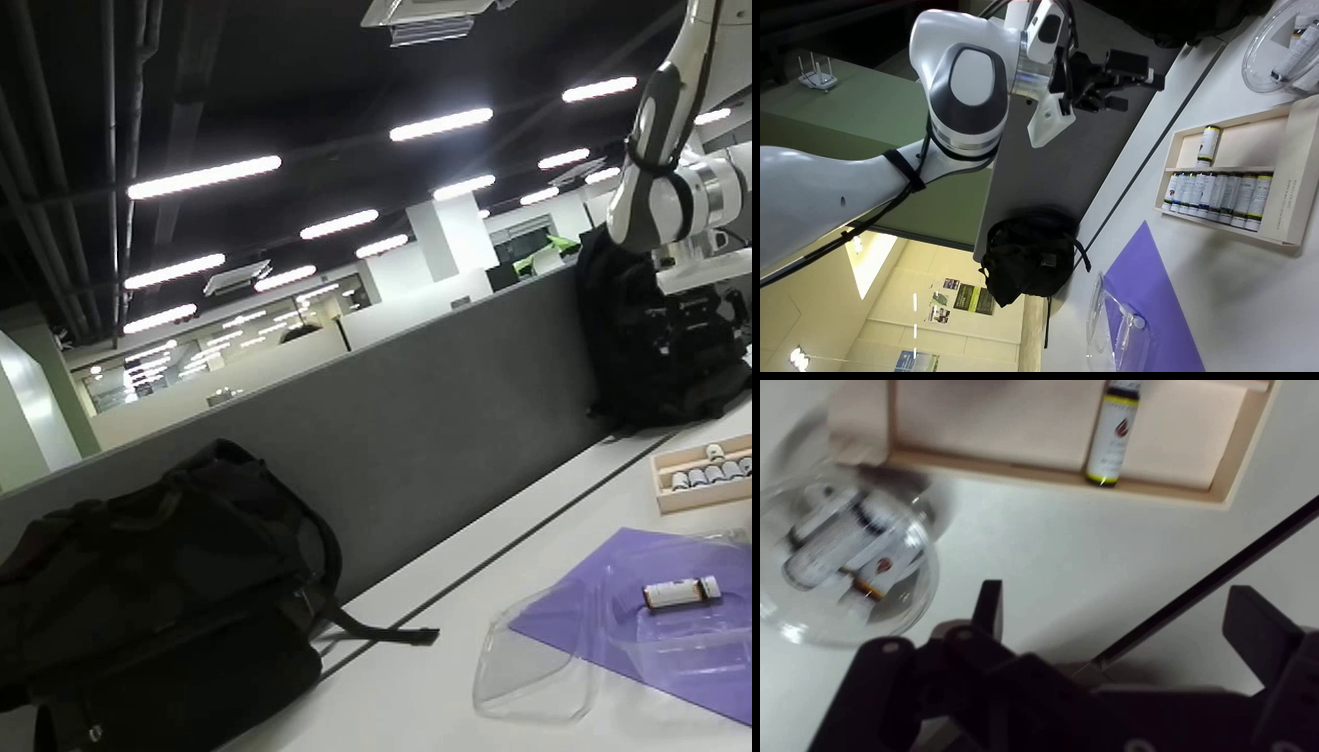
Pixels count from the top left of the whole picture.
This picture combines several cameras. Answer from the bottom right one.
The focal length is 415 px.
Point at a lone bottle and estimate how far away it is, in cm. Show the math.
Location: (1113, 435)
Opposite edges: (1097, 420), (1131, 430)
Apparent size = √((1131 - 1097)² + (430 - 420)²) = 35 px
Real size ≈ 2.5 cm
Depth = focal length × real size / apparent size = 415 × 2.5 / 35 = 29.6 cm
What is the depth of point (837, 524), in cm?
25.1
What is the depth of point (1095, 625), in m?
0.39
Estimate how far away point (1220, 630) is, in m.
0.41
